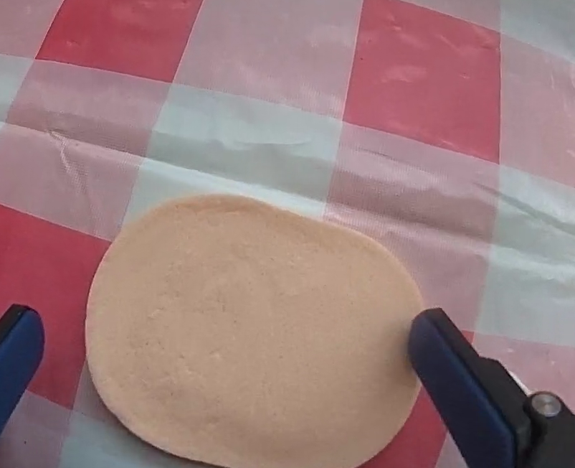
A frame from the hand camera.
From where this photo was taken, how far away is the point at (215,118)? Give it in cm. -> 13
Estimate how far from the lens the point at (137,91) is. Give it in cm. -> 13
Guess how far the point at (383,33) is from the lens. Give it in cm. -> 14
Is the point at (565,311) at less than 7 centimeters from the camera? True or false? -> False
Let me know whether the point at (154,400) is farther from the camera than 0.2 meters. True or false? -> False
